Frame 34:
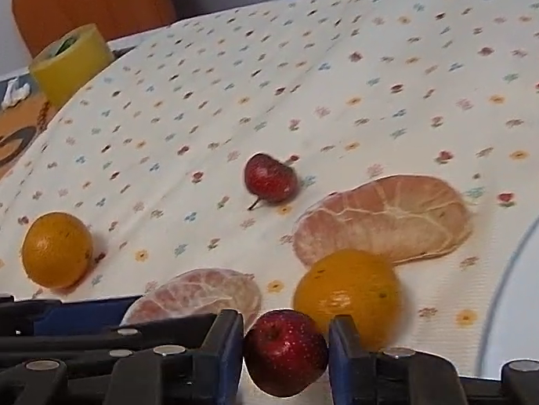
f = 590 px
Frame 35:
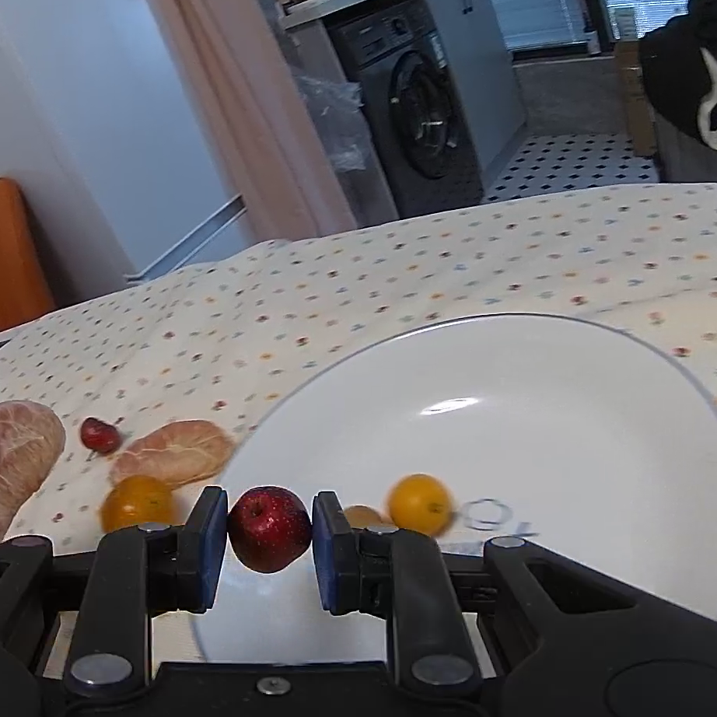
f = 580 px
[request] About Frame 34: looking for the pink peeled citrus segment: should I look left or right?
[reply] right
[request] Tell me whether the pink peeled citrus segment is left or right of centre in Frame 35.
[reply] left
